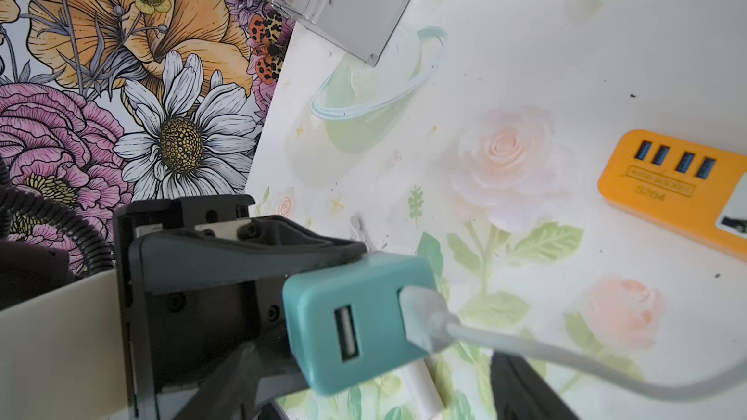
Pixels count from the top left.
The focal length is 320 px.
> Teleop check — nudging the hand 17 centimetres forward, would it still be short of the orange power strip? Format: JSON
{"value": false}
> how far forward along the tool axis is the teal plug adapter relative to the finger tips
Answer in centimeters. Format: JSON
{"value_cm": 0.6}
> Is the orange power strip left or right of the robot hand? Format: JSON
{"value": "right"}
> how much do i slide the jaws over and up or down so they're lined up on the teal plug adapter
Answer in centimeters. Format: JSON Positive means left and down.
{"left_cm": 0.9, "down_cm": -0.5}
